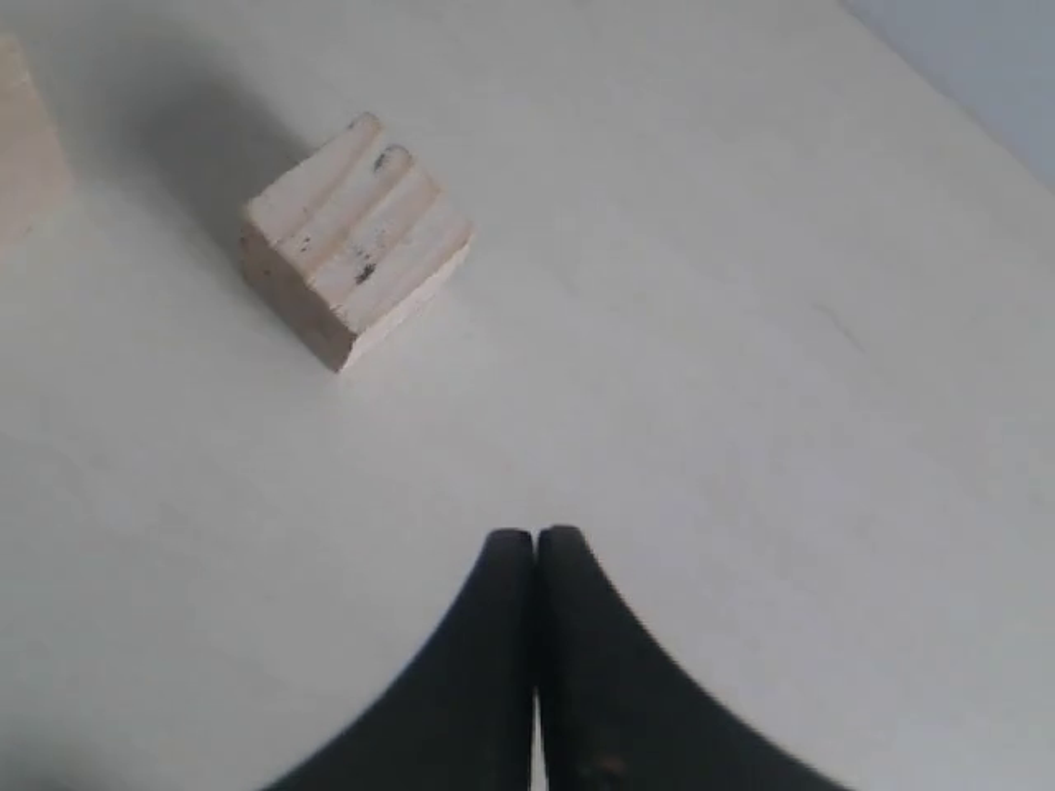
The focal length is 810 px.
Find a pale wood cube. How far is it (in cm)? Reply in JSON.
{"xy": [353, 238], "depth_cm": 23.1}
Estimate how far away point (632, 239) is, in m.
0.318
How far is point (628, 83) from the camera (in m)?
0.335
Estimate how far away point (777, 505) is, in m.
0.310
